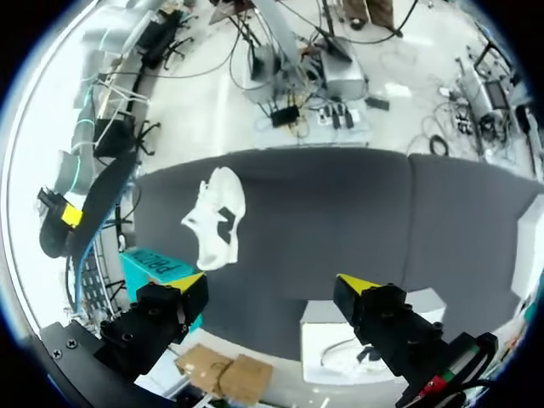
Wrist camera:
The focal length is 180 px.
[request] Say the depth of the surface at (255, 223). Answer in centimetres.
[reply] approximately 50 cm
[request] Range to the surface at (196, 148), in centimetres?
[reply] approximately 153 cm
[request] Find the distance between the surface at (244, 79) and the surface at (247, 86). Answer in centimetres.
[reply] approximately 8 cm
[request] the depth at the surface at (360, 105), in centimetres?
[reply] approximately 92 cm
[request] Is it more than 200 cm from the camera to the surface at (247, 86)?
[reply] no
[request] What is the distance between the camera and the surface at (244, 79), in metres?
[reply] approximately 0.95 m
